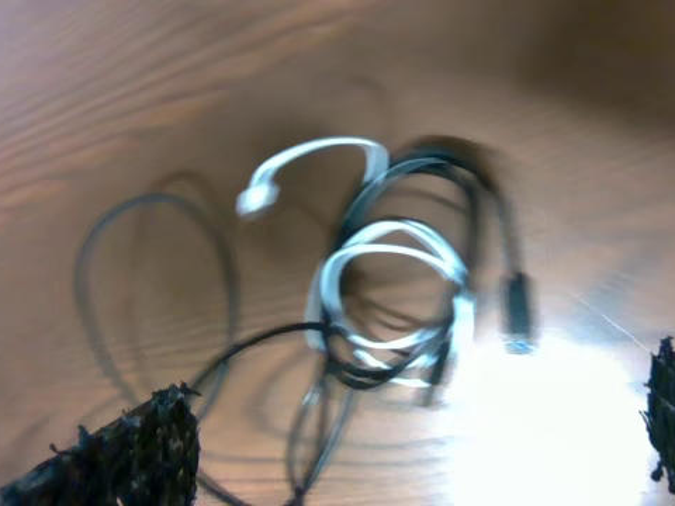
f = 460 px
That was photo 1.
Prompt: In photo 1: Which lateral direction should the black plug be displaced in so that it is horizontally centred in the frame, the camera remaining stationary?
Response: left

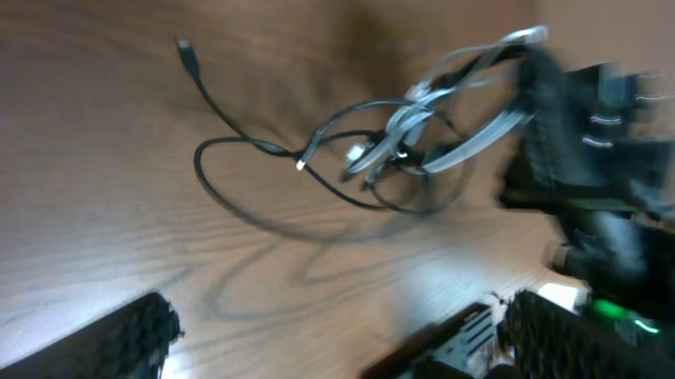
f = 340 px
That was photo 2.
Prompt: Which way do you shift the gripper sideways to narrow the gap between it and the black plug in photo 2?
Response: left

